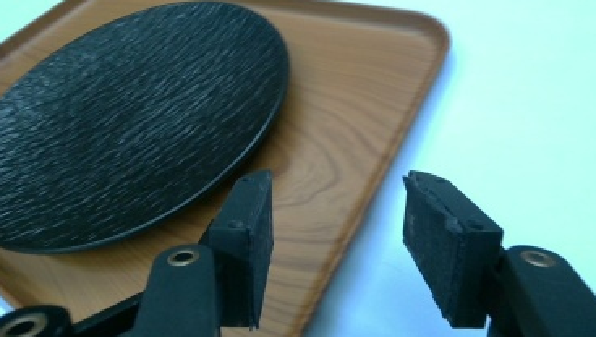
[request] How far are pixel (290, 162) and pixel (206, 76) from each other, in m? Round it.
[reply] 0.09 m
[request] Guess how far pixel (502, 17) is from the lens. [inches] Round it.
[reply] 9 in
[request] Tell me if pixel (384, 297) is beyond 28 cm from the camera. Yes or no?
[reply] no
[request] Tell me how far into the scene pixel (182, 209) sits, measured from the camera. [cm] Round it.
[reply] 17 cm
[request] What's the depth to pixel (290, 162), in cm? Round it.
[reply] 19 cm
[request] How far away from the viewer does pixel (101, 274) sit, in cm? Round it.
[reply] 18 cm
